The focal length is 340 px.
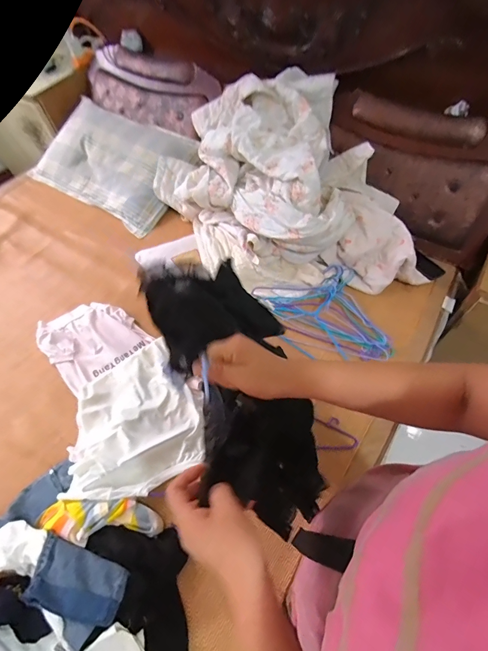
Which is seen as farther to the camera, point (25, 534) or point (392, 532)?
point (25, 534)

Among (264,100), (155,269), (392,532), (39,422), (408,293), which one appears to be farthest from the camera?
(264,100)

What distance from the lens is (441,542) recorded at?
0.209 meters

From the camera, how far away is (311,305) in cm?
103.7

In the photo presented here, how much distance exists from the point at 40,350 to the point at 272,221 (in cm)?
80.7

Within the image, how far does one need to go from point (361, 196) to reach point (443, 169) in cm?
25.6

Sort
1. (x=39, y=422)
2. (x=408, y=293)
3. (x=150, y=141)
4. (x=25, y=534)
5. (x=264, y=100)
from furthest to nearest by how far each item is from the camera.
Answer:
1. (x=150, y=141)
2. (x=264, y=100)
3. (x=408, y=293)
4. (x=39, y=422)
5. (x=25, y=534)

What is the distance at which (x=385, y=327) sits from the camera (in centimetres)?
99.0

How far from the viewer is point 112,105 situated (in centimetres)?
146.5

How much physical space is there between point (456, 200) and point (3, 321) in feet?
4.870

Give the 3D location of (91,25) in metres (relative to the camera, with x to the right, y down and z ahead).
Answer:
(-0.644, -1.265, 1.418)

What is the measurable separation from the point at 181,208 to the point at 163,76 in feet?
1.975

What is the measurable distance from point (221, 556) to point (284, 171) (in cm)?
99.7

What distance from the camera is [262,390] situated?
0.367 m

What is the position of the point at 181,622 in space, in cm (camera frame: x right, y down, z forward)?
(-12.7, 60.6, 68.7)

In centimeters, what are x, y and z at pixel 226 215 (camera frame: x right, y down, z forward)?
(-5.9, -37.5, 114.5)

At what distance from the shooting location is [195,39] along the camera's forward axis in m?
1.321

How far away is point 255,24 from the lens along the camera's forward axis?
1.149 m

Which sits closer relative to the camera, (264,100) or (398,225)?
(398,225)

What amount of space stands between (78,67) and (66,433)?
151.3 centimetres

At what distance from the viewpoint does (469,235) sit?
43.27 inches

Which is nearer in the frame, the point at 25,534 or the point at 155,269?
the point at 155,269

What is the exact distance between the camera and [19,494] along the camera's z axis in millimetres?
810
